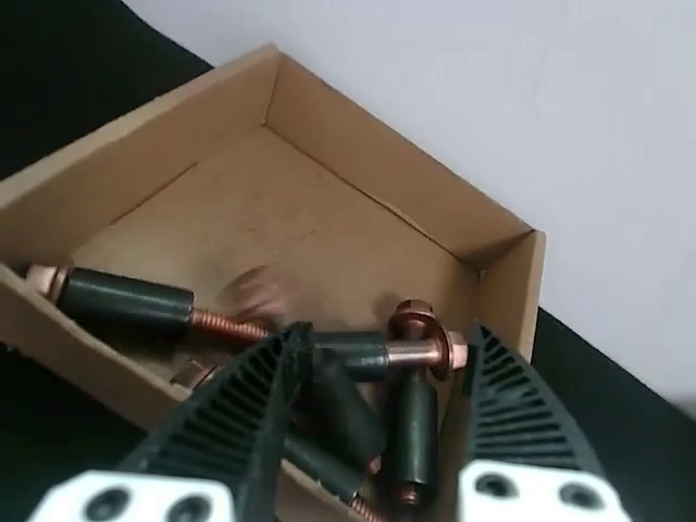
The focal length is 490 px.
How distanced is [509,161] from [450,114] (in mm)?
36

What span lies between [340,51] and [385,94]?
29 mm

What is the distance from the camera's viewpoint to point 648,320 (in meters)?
0.263

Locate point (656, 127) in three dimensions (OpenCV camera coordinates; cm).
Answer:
(13.0, -5.2, 20.7)

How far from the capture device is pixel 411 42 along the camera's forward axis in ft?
0.734

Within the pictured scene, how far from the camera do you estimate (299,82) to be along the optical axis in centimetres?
24.3

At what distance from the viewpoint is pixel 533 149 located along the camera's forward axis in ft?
0.761

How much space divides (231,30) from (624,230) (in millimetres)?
219

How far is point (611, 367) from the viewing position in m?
0.271

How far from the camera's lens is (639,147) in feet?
0.702

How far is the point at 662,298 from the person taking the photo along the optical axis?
253 mm

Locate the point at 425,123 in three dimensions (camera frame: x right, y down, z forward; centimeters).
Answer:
(4.0, -6.4, 24.3)

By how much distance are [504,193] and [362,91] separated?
0.087 m

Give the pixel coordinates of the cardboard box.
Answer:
(370, 152)

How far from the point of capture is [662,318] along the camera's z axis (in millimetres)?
259
